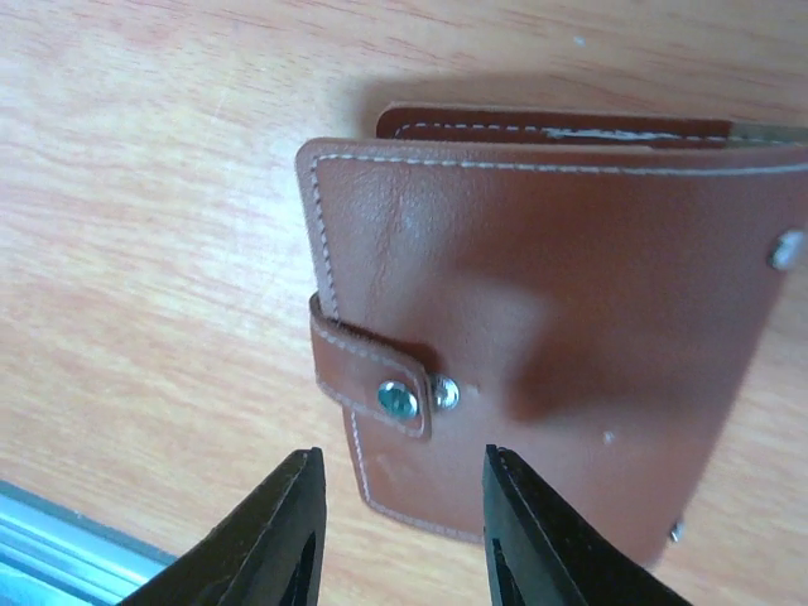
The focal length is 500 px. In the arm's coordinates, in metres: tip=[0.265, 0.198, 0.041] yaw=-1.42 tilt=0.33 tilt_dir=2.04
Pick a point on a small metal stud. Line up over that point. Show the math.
Small metal stud: at (394, 394)
Going straight down, the gripper lands at: (423, 426)
Gap right in the image ~ -0.007 m
Gap up in the image ~ 0.008 m
Image right, in the arm's axes = (cos(yaw), sin(yaw)) = (cos(-1.42), sin(-1.42)) = (0.150, -0.989)
Image up, in the arm's axes = (-sin(yaw), cos(yaw)) = (0.989, 0.150)
Move = gap right * image right + gap up * image up = -0.007 * (0.150, -0.989) + 0.008 * (0.989, 0.150) = (0.007, 0.008) m
Target = tip + move = (0.265, 0.198) + (0.007, 0.008) = (0.272, 0.206) m
Distance to move = sqrt(0.007**2 + 0.008**2) = 0.011 m
Lined up before the move (within 0.02 m)? 0.011 < 0.02, so yes
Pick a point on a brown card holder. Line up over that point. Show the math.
Brown card holder: at (578, 265)
Going straight down, the gripper lands at: (423, 426)
Gap right in the image ~ 0.024 m
Gap up in the image ~ 0.042 m
Image right, in the arm's axes = (cos(yaw), sin(yaw)) = (cos(-1.42), sin(-1.42)) = (0.150, -0.989)
Image up, in the arm's axes = (-sin(yaw), cos(yaw)) = (0.989, 0.150)
Move = gap right * image right + gap up * image up = 0.024 * (0.150, -0.989) + 0.042 * (0.989, 0.150) = (0.045, -0.017) m
Target = tip + move = (0.265, 0.198) + (0.045, -0.017) = (0.310, 0.181) m
Distance to move = sqrt(0.045**2 + (-0.017)**2) = 0.048 m
Lined up before the move (within 0.02 m)? 0.048 >= 0.02, so no
